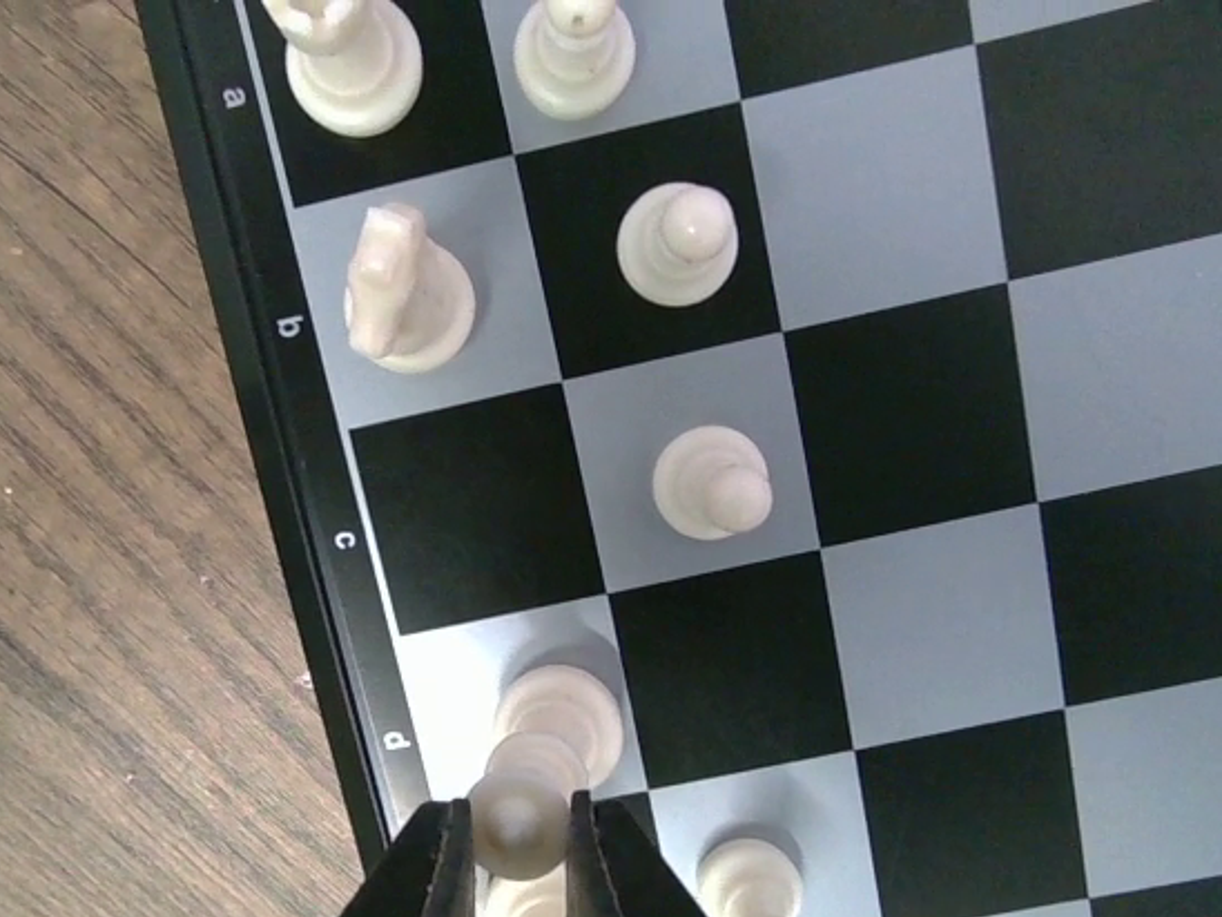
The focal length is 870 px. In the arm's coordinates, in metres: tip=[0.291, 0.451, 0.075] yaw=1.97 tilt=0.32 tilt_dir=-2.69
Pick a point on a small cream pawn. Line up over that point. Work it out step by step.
Small cream pawn: pixel (576, 45)
Where the gripper would land: (518, 849)
Gap right in the picture ≈ 0.007 m
Gap up in the picture ≈ 0.091 m
Picture right, in the arm's axes = (cos(yaw), sin(yaw)) = (cos(1.97), sin(1.97)) = (-0.389, 0.921)
Picture up, in the arm's axes = (-sin(yaw), cos(yaw)) = (-0.921, -0.389)
Move = gap right · picture right + gap up · picture up = 0.007 · (-0.389, 0.921) + 0.091 · (-0.921, -0.389) = (-0.087, -0.029) m
Goal = tip + move = (0.291, 0.451) + (-0.087, -0.029) = (0.204, 0.422) m
Length of the move = √((-0.087)² + (-0.029)²) = 0.092 m
Lined up to begin with (within 0.02 m)? 0.092 ≥ 0.02, so no
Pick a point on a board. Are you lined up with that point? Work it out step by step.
Board: pixel (942, 681)
Where the gripper would land: (518, 849)
Gap right in the picture ≈ 0.062 m
Gap up in the picture ≈ 0.008 m
Picture right, in the arm's axes = (cos(yaw), sin(yaw)) = (cos(1.97), sin(1.97)) = (-0.389, 0.921)
Picture up, in the arm's axes = (-sin(yaw), cos(yaw)) = (-0.921, -0.389)
Move = gap right · picture right + gap up · picture up = 0.062 · (-0.389, 0.921) + 0.008 · (-0.921, -0.389) = (-0.031, 0.054) m
Goal = tip + move = (0.291, 0.451) + (-0.031, 0.054) = (0.260, 0.505) m
Length of the move = √((-0.031)² + 0.054²) = 0.062 m
Lined up (within 0.02 m)? 0.062 ≥ 0.02, so no
